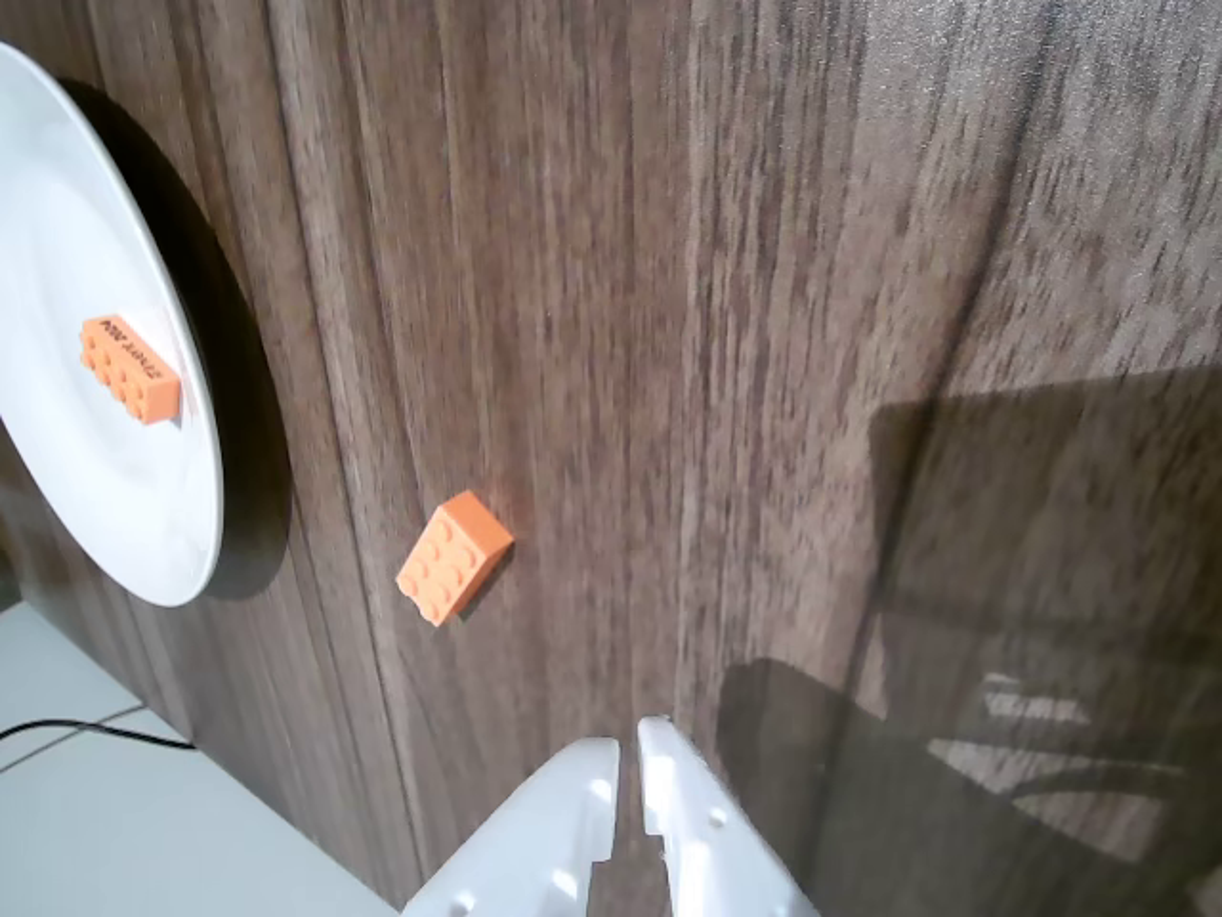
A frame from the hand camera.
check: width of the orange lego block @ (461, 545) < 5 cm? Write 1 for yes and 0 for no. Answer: 1
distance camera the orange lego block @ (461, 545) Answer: around 15.8 cm
